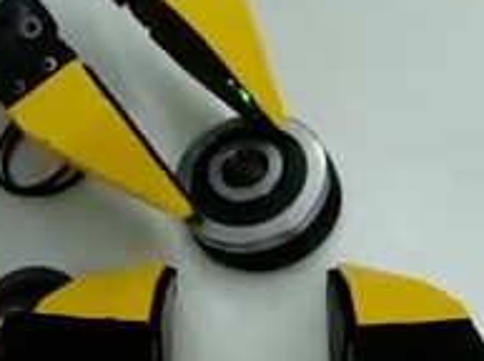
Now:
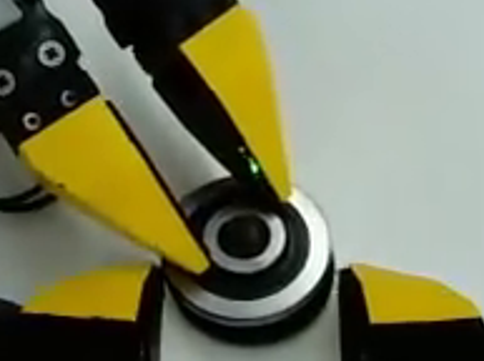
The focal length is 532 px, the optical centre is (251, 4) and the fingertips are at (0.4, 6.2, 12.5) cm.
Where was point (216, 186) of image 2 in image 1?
[222, 127]
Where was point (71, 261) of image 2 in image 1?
[102, 233]
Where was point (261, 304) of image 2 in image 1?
[264, 228]
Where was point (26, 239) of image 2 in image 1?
[60, 218]
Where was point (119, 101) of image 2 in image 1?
[103, 60]
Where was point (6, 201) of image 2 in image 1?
[39, 187]
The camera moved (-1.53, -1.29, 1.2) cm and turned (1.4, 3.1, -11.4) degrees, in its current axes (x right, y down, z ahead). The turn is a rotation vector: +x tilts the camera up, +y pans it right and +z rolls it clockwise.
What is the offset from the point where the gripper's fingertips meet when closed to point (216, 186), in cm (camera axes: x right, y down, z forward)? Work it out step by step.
Match in image 1: (222, 127)
Lens distortion: too large to triangulate
Estimated depth ≈ 13.2 cm
Right of the camera ≈ -0.9 cm
Down from the camera ≈ 4.7 cm
From the fingertips = (right, down, depth) − fingertips = (-0.9, 4.7, 13.2) − (0.4, 6.2, 12.5) = (-1.3, -1.5, 0.7) cm
Between the fingers? maybe
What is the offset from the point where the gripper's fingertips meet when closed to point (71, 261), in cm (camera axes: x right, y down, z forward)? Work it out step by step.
Match in image 1: (102, 233)
Lens distortion: too large to triangulate
Estimated depth ≈ 13.3 cm
Right of the camera ≈ -5.2 cm
Down from the camera ≈ 7.3 cm
From the fingertips = (right, down, depth) − fingertips = (-5.2, 7.3, 13.3) − (0.4, 6.2, 12.5) = (-5.6, 1.1, 0.8) cm
Between the fingers? no
